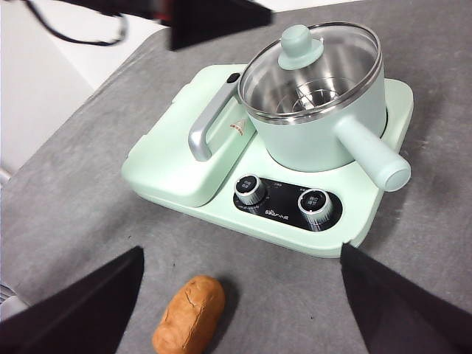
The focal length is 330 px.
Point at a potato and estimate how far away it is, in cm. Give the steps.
Position in the image: (186, 328)
Opposite edges: (167, 306), (214, 330)
Size in pixels = sqrt((214 - 167)^2 + (330 - 306)^2) = 53 px
Real size ≈ 5.8 cm
Distance = focal length * real size / size in pixels = 330 * 5.8 / 53 = 36.1 cm
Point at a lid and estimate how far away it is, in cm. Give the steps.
Position in the image: (310, 73)
Opposite edges: (241, 78), (380, 68)
Size in pixels = sqrt((380 - 241)^2 + (78 - 68)^2) = 139 px
Real size ≈ 15.5 cm
Distance = focal length * real size / size in pixels = 330 * 15.5 / 139 = 36.8 cm
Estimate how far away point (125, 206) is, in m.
0.568
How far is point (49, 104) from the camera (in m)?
1.376
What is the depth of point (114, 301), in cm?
9.9
